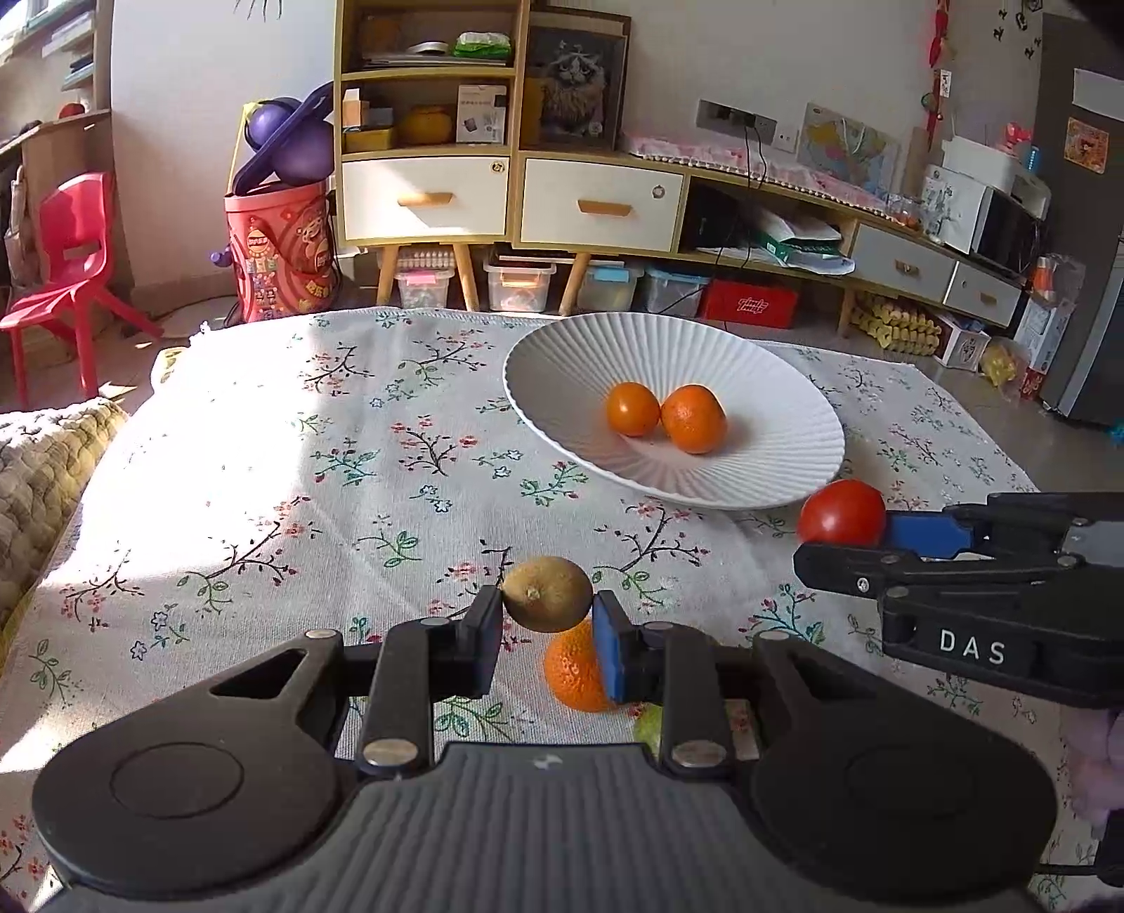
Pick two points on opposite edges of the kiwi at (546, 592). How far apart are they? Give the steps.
Real size: about 2.2 cm
Opposite edges: (546, 556), (546, 632)
Apparent size = 632 - 556 = 76 px
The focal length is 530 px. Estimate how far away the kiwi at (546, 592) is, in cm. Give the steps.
Depth = focal length * real size / apparent size = 530 * 2.2 / 76 = 15.3 cm
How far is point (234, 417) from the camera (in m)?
0.291
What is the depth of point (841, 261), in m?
1.132
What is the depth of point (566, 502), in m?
0.267
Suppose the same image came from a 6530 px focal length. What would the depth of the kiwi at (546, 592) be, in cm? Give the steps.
Depth = focal length * real size / apparent size = 6530 * 2.2 / 76 = 189.0 cm
